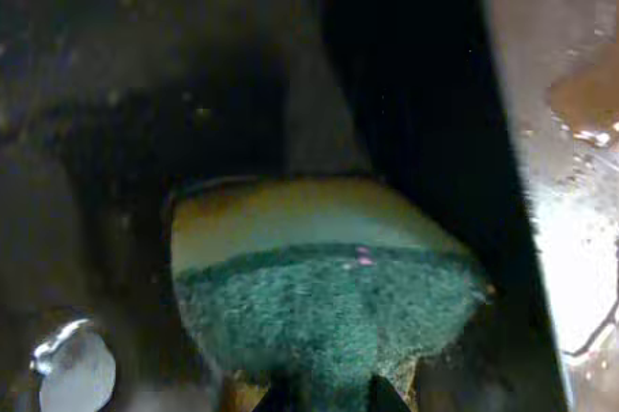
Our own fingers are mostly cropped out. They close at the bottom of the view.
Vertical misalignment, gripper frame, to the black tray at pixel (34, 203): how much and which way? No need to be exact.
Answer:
4 cm up.
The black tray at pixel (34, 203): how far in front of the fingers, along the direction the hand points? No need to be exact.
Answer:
Approximately 1 cm.
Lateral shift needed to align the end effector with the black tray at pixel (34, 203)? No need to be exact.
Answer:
6 cm to the left.
